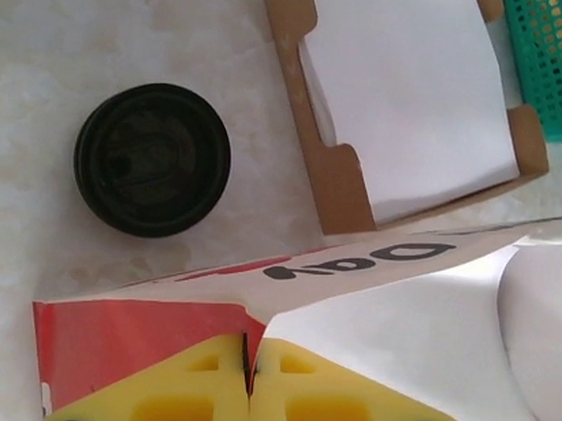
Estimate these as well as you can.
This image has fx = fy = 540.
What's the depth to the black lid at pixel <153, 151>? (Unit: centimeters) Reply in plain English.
The black lid at pixel <153, 151> appears at a camera distance of 32.6 centimeters.
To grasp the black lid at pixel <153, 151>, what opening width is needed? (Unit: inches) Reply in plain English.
Side to side, the width of the black lid at pixel <153, 151> is about 3.5 inches.
